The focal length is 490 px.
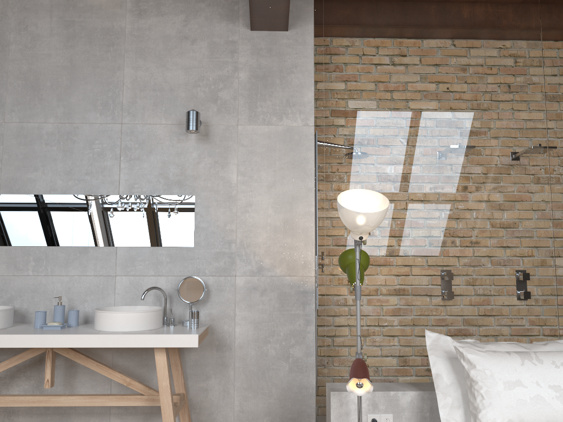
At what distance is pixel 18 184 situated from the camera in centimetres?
358

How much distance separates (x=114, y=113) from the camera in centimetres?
366

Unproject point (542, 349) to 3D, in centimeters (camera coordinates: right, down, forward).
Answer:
(140, 75, 262)

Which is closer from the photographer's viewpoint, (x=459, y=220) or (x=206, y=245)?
(x=459, y=220)

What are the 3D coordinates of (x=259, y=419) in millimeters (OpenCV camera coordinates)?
(-153, 1472, 3439)

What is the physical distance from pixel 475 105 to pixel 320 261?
5.52 ft

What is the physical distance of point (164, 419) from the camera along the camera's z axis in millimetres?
2936

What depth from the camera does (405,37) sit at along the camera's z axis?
3.12 m

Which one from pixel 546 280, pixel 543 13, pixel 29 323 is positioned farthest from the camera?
pixel 29 323

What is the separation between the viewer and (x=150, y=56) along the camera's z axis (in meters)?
3.71

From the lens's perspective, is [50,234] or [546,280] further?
[50,234]

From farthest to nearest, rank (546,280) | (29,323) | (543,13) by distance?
(29,323) > (543,13) > (546,280)

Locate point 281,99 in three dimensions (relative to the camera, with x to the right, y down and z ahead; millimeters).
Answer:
(2, -846, 3704)

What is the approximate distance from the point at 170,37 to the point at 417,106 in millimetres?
1950

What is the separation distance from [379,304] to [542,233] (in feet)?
3.62

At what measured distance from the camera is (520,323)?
2.94m

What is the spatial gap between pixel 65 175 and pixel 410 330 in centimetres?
265

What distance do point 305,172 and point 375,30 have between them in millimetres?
1099

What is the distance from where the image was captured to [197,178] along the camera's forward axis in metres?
3.62

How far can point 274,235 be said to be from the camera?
3587 mm

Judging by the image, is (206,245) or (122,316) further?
(206,245)

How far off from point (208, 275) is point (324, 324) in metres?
1.06

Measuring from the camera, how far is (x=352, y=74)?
10.1ft
